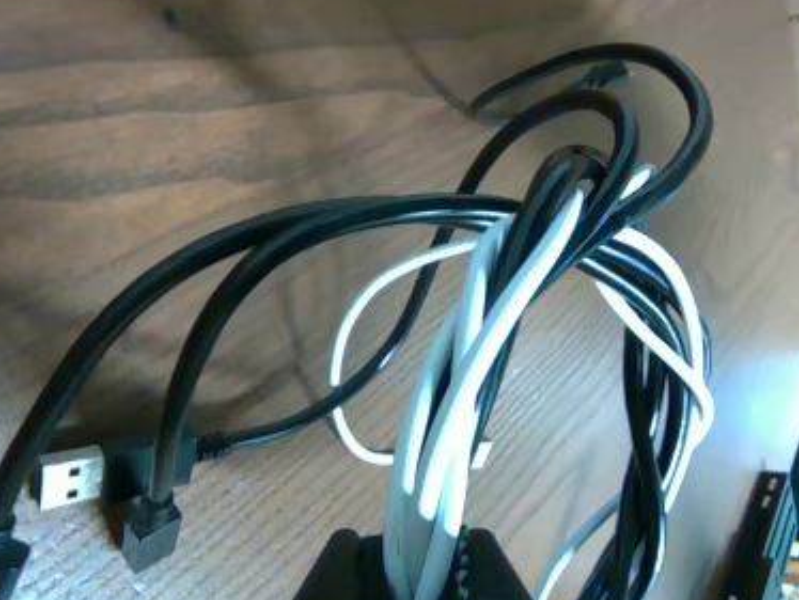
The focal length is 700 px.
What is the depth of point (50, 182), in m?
0.152
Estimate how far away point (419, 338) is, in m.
0.247
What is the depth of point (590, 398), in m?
0.349
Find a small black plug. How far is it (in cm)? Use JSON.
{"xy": [157, 517], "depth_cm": 15.7}
